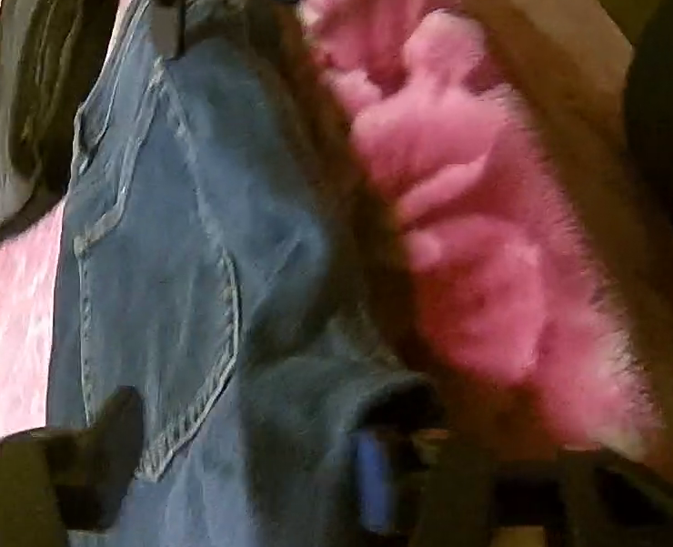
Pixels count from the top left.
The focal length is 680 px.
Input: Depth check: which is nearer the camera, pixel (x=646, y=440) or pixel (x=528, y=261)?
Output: pixel (x=646, y=440)
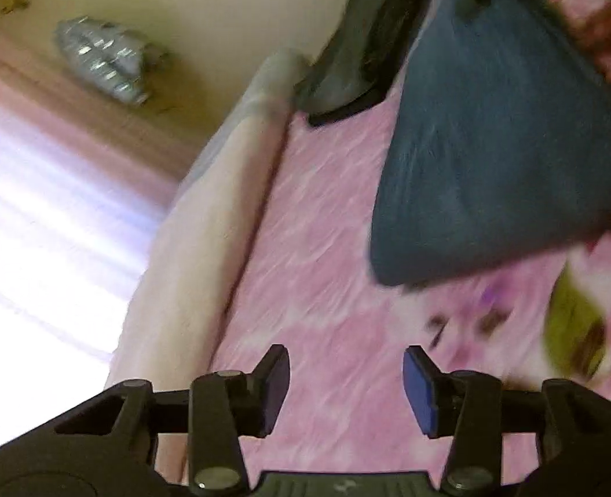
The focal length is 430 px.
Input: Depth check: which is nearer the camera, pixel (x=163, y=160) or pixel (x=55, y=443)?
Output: pixel (x=55, y=443)
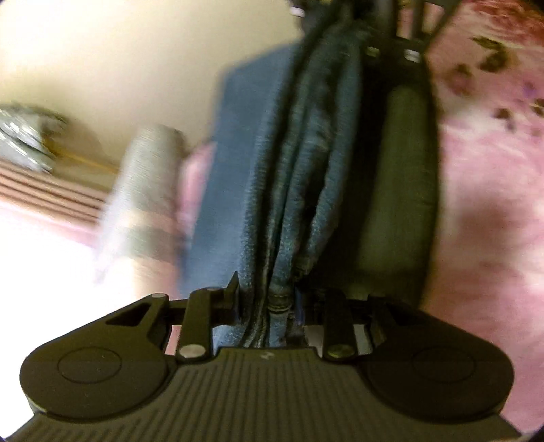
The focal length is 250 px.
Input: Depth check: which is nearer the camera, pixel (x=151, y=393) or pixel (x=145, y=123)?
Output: pixel (x=151, y=393)
